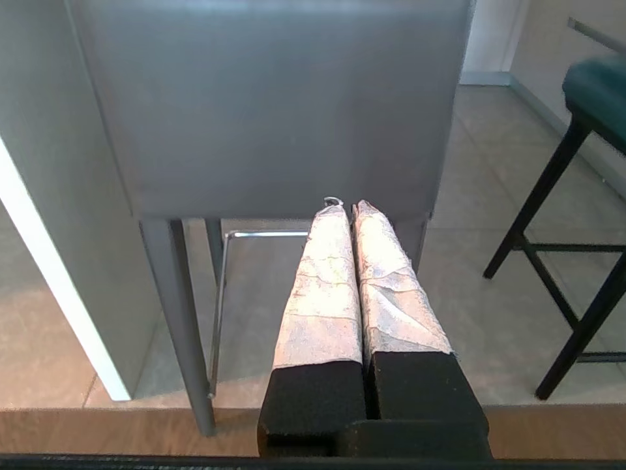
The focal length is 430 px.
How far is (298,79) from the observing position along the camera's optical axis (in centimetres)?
41.1

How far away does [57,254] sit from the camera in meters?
0.618

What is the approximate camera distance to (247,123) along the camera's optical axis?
438 millimetres

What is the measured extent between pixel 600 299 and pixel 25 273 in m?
1.408

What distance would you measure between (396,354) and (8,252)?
148.4 cm

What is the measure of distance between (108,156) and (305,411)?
2.704 feet

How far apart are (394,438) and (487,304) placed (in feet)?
3.833

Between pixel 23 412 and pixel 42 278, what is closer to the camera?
pixel 23 412

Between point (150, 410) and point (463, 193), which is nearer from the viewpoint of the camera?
point (150, 410)

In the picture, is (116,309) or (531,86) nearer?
(116,309)

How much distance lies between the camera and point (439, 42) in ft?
1.289

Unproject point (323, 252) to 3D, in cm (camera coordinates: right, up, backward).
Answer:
(0.3, -0.5, -10.9)

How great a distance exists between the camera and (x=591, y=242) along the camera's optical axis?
4.361 ft

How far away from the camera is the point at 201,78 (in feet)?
1.337

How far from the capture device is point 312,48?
39.3 centimetres

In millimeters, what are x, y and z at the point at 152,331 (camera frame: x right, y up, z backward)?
(-390, -234, -1020)

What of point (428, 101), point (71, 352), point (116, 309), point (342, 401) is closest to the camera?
point (342, 401)

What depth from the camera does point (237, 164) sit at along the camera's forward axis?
46.9cm

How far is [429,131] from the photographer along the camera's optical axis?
0.451 meters

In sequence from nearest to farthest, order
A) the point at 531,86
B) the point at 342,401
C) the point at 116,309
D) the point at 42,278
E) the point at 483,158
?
the point at 342,401
the point at 116,309
the point at 42,278
the point at 483,158
the point at 531,86

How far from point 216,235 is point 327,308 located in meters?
0.968

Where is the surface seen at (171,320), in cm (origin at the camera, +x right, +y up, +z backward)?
(-21.0, -12.7, -62.5)

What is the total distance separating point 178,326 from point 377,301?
59.5 cm
